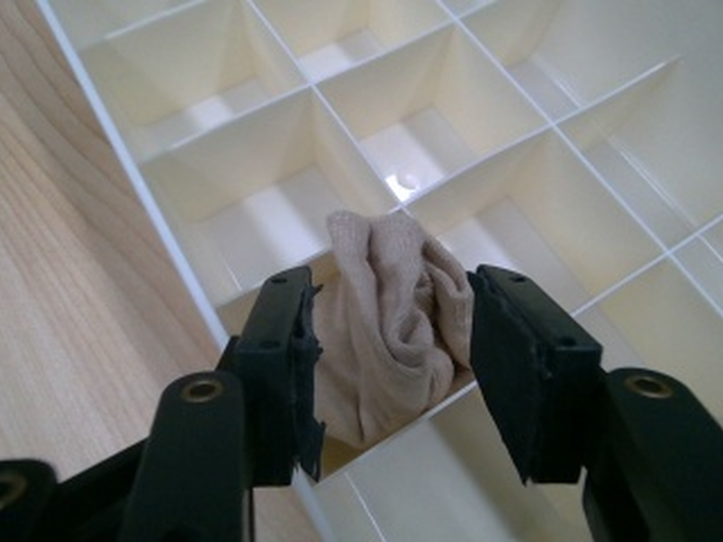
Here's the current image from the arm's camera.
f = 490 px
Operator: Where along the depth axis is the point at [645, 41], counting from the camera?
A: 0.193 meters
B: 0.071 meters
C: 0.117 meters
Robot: A
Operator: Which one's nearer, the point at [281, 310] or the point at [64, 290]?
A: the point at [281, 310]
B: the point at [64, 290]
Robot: A
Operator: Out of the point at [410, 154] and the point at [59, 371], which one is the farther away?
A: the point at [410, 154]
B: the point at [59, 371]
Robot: A
